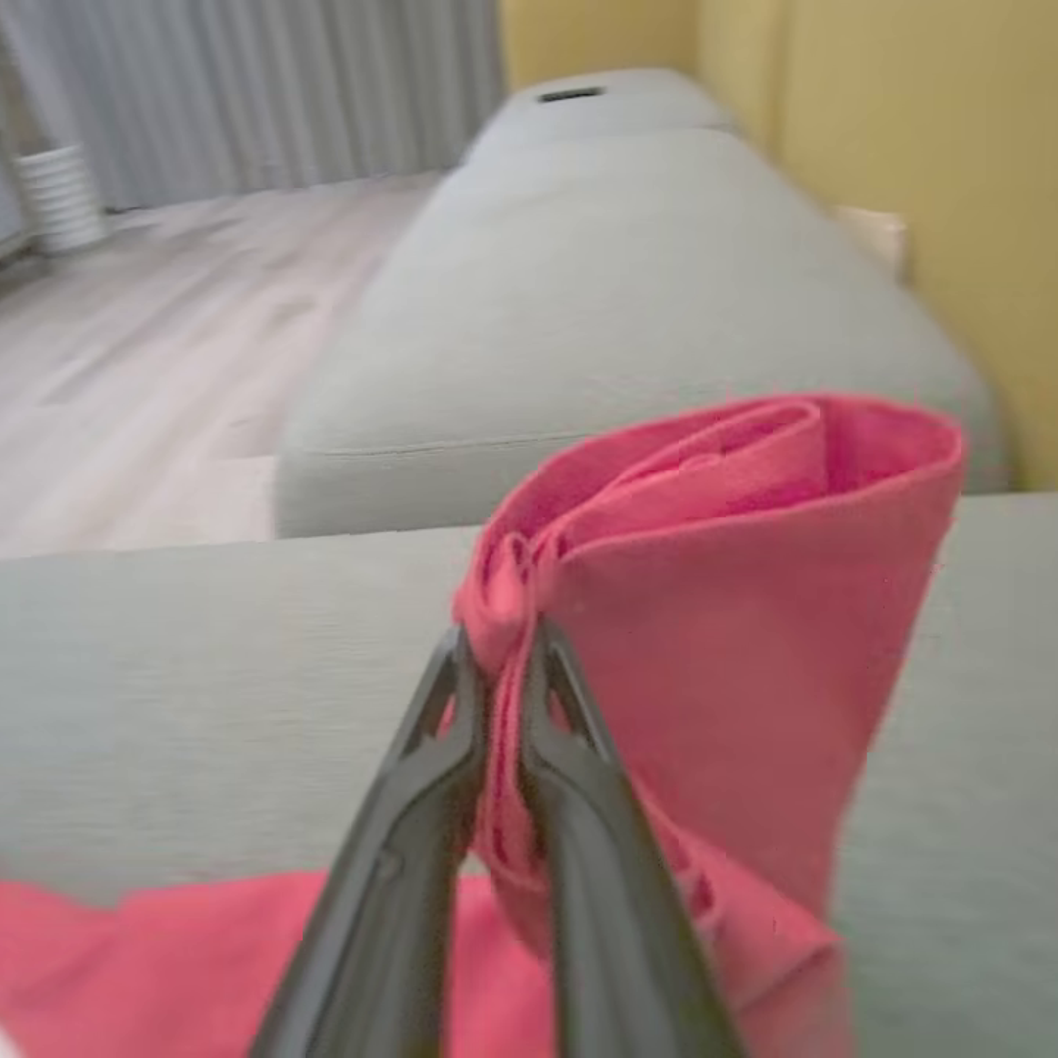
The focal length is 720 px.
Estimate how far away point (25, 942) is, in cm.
18.3
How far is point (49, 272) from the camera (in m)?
2.721
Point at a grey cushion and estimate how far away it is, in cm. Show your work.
Location: (617, 284)
Edges: (332, 343), (917, 305)
Apparent size = √((917 - 332)² + (343 - 305)²) = 586 px
Real size ≈ 50.1 cm
Depth = focal length × real size / apparent size = 720 × 50.1 / 586 = 61.6 cm
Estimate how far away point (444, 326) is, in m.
0.622
